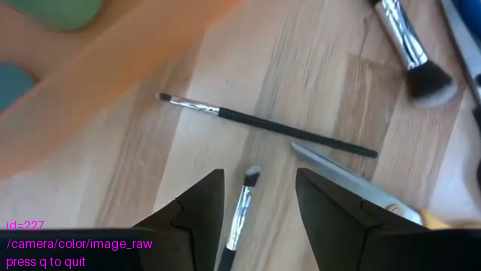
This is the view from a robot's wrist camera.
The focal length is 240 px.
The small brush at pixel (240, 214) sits 5cm from the gripper's fingertips.
